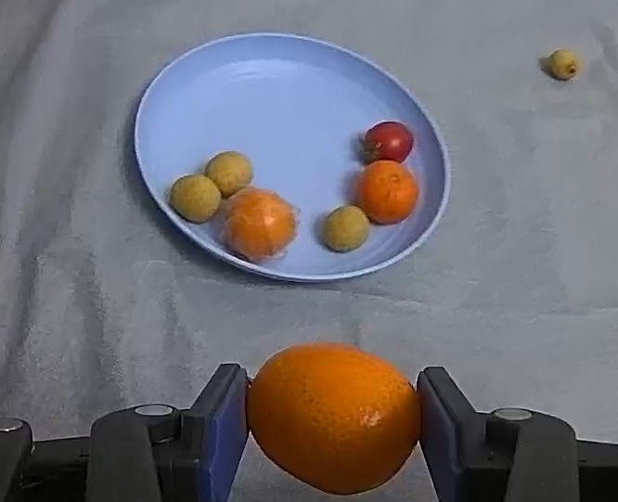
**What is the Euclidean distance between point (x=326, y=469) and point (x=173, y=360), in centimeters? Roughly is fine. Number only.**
23

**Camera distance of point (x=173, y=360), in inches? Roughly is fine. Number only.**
14

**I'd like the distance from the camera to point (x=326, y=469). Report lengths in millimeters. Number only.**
130

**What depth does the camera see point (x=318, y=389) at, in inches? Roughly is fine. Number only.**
5

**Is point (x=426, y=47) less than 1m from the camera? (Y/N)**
Y

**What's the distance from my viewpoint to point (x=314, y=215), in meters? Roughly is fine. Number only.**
0.41

